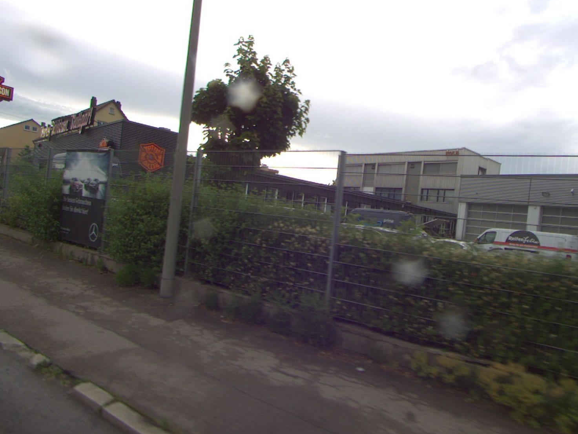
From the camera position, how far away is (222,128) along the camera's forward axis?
8.53m

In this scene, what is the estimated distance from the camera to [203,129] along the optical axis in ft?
28.5

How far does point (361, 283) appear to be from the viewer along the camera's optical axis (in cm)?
439

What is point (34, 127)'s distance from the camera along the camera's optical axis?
261 feet

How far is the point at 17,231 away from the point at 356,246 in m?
9.00

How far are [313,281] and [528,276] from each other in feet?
7.57

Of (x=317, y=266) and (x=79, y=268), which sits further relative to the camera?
(x=79, y=268)

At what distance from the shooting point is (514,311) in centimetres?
335

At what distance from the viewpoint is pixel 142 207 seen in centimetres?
666

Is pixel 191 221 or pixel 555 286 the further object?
pixel 191 221

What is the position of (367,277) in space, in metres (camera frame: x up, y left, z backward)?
(-0.65, -0.87, -4.26)

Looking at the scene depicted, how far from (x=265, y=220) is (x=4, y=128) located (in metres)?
86.7

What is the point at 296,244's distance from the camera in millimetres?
4881

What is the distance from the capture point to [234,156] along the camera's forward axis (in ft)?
27.5

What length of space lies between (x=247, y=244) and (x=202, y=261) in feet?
3.26

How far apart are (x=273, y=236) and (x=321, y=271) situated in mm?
785

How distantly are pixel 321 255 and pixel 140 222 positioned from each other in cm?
329

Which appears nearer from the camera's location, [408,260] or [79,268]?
[408,260]

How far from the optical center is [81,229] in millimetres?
7970

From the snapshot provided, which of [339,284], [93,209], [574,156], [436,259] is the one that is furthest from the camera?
[93,209]

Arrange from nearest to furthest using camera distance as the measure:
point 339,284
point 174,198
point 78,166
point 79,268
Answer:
1. point 339,284
2. point 174,198
3. point 79,268
4. point 78,166

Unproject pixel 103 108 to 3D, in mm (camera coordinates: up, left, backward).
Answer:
(11777, 20938, -46132)

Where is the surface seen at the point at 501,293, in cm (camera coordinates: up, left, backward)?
(-69, -200, -347)
